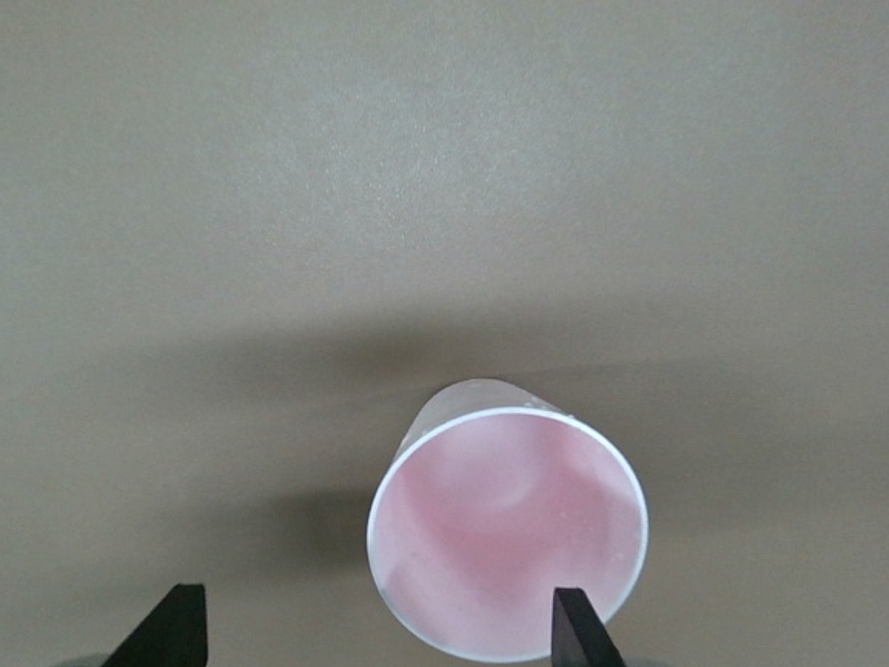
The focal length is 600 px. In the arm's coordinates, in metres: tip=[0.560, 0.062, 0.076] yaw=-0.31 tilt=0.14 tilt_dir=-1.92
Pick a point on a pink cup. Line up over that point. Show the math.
Pink cup: pixel (509, 504)
Spot straight below the gripper: (381, 601)
Gap right in the image: about 0.045 m
Gap up in the image: about -0.006 m (measured in the arm's xy plane; from this camera angle, the point appears above the landing spot)
Image right, in the arm's axes = (cos(yaw), sin(yaw)) = (cos(-0.31), sin(-0.31)) = (0.952, -0.305)
Image up, in the arm's axes = (-sin(yaw), cos(yaw)) = (0.305, 0.952)
Move = gap right * image right + gap up * image up = 0.045 * (0.952, -0.305) + (-0.006) * (0.305, 0.952) = (0.041, -0.019) m
Goal = tip + move = (0.560, 0.062) + (0.041, -0.019) = (0.601, 0.043) m
Length of the move = sqrt(0.041^2 + (-0.019)^2) = 0.045 m
Already lined up (within 0.02 m)? 0.045 >= 0.02, so no
